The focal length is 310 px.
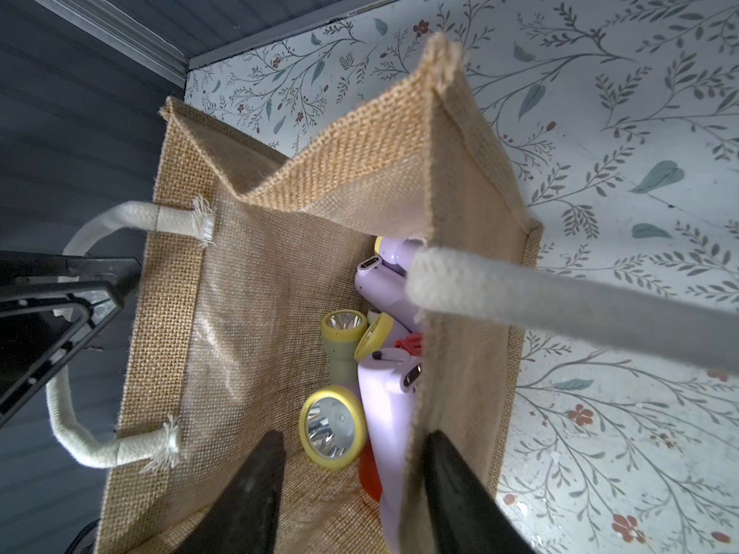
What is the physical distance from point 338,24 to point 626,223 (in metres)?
0.402

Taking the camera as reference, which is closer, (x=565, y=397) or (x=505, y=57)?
(x=565, y=397)

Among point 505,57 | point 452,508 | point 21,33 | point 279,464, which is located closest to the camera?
point 452,508

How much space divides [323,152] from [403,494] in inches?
3.64

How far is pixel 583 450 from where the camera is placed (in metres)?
0.258

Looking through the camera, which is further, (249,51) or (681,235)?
(249,51)

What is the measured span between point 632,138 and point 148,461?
399 millimetres

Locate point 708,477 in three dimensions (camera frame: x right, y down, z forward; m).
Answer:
(0.232, 0.128, 0.223)

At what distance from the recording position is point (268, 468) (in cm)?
7.8

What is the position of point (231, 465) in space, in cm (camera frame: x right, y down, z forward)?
(-9.6, 12.2, 21.4)

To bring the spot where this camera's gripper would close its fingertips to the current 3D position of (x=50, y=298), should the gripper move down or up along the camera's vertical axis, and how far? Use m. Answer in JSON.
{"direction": "up", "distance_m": 0.040}

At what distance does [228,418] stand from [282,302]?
3.21 inches

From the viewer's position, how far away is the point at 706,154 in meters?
0.232

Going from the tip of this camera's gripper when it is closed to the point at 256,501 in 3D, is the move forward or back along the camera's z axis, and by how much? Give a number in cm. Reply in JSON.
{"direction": "back", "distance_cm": 2.6}

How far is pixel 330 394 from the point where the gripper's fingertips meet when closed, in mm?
102

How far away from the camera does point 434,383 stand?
87 millimetres

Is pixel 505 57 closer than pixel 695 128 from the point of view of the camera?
No

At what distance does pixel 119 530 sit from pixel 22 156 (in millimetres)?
622

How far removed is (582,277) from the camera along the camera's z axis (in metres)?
0.265

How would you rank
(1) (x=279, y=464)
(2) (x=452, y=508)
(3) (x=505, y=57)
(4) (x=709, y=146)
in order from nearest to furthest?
1. (2) (x=452, y=508)
2. (1) (x=279, y=464)
3. (4) (x=709, y=146)
4. (3) (x=505, y=57)

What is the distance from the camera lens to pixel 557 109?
28.0 cm

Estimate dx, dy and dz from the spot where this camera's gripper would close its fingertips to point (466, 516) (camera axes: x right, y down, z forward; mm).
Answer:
(23, -4, -31)

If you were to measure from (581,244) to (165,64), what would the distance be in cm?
79.6

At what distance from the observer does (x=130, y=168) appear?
61.0 centimetres

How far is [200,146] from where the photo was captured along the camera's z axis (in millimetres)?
142

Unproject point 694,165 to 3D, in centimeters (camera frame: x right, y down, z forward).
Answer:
(23.8, -7.6, 23.5)

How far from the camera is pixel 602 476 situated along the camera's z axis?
0.823 ft
